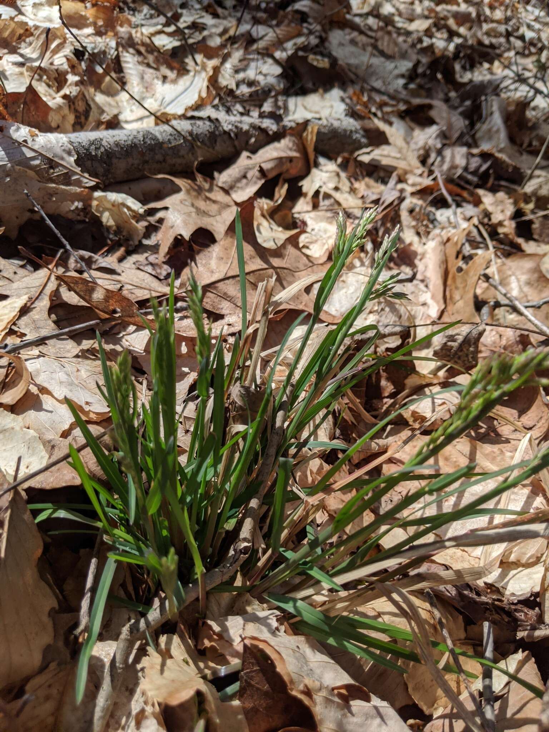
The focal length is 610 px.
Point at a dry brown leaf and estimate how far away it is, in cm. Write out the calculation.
Pixel: (256, 271)
Edges: (184, 269), (324, 271)
Apparent size = sqrt((324 - 184)**2 + (271 - 269)**2) = 140 px
Real size ~ 8.5 cm
Depth = focal length * real size / apparent size = 610 * 8.5 / 140 = 37.0 cm
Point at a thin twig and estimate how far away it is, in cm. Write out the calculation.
Pixel: (454, 657)
Edges: (427, 589), (486, 730)
Apparent size = sqrt((486 - 427)**2 + (730 - 589)**2) = 153 px
Real size ~ 5.3 cm
Depth = focal length * real size / apparent size = 610 * 5.3 / 153 = 21.1 cm
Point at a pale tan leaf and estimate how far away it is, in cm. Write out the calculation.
Pixel: (264, 167)
Edges: (222, 187), (304, 148)
Apparent size = sqrt((304 - 222)**2 + (187 - 148)**2) = 91 px
Real size ~ 6.9 cm
Depth = focal length * real size / apparent size = 610 * 6.9 / 91 = 46.3 cm
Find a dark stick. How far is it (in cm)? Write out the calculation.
Pixel: (89, 586)
Edges: (77, 637), (101, 528)
Apparent size = sqrt((101 - 77)**2 + (637 - 528)**2) = 112 px
Real size ~ 3.6 cm
Depth = focal length * real size / apparent size = 610 * 3.6 / 112 = 19.6 cm
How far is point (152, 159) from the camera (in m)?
0.417
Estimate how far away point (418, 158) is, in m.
0.564
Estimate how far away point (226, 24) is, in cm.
61.1
